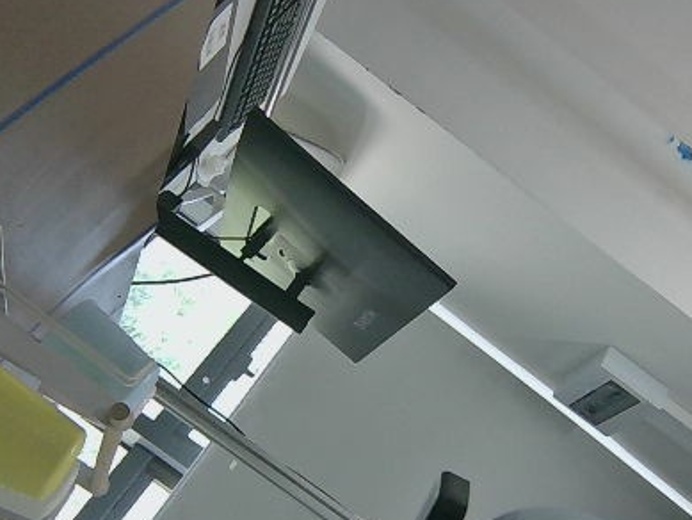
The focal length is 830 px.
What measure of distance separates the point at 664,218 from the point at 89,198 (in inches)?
81.11

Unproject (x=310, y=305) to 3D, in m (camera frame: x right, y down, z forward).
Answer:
(-0.056, 0.072, 1.306)

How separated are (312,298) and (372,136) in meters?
1.321

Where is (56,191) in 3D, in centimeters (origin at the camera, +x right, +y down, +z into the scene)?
(-24.4, -5.7, 71.3)

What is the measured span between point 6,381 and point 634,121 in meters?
2.194

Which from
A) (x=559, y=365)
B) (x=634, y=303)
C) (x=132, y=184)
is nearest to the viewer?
(x=132, y=184)

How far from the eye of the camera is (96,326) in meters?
0.666

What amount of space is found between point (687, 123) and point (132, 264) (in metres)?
2.153

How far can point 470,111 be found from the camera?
94.94 inches

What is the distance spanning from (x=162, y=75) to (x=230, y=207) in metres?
0.470

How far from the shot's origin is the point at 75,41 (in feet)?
1.879

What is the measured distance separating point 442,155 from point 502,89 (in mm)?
284

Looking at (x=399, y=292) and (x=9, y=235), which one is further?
(x=399, y=292)

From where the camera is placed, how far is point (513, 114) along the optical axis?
2.458 m

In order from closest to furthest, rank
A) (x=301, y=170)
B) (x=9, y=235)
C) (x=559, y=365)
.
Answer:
(x=9, y=235)
(x=301, y=170)
(x=559, y=365)

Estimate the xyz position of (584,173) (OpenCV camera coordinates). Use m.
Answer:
(0.709, -0.256, 2.448)

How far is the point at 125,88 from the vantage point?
0.699 metres

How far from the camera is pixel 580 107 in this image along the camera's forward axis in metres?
2.475

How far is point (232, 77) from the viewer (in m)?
1.340

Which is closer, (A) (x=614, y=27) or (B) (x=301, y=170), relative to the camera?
(B) (x=301, y=170)

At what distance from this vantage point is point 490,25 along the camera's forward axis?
2.461 metres

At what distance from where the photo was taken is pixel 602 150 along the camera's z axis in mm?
2502

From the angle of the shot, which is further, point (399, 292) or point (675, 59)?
point (675, 59)
